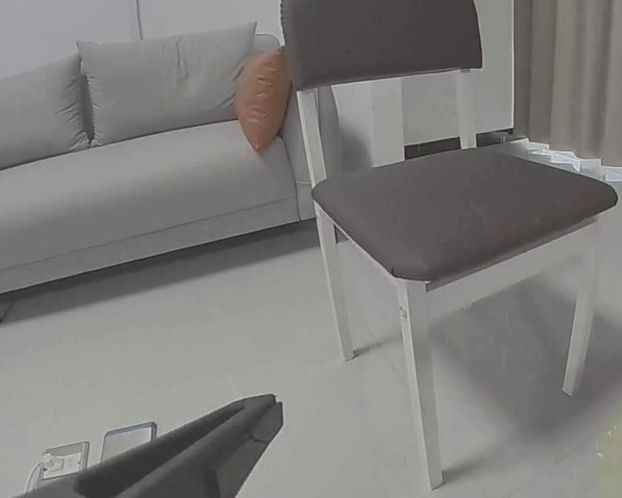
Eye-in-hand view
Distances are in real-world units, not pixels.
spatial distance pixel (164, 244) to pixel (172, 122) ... 542 mm
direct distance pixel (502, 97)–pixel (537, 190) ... 2023 mm
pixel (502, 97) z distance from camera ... 2155 mm
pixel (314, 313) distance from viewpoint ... 1117 mm
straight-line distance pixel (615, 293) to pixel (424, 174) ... 708 mm
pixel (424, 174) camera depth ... 640 mm
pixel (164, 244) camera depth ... 1317 mm
